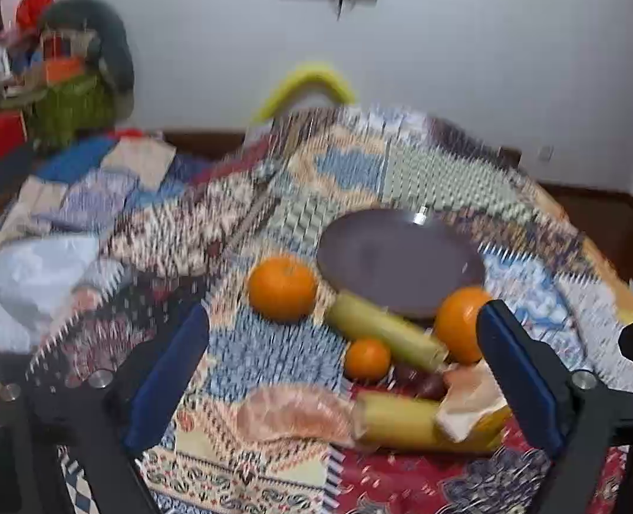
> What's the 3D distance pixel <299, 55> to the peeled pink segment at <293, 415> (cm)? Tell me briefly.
Roughly 146.9 cm.
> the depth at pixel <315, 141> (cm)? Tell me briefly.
Maybe 61.3 cm.
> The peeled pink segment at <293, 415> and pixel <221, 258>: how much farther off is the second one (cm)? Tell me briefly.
by 14.3 cm
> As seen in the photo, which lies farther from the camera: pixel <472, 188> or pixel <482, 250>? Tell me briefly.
Pixel <472, 188>, it's more distant.
